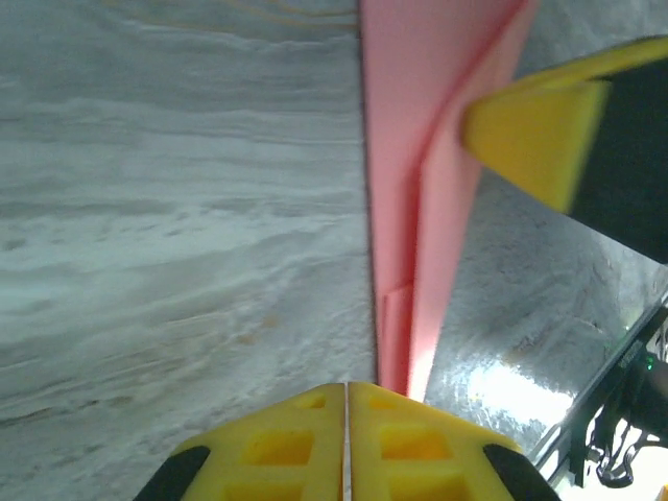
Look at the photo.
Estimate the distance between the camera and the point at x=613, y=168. 4.1 inches
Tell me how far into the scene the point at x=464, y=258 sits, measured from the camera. 6.5 inches
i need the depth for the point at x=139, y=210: 3.3 inches
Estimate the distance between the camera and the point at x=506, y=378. 8.2 inches
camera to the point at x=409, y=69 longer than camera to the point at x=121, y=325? Yes
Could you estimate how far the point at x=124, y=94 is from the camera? 3.1 inches
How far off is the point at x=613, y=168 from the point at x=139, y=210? 4.5 inches
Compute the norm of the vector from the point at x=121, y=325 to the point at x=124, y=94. 1.9 inches
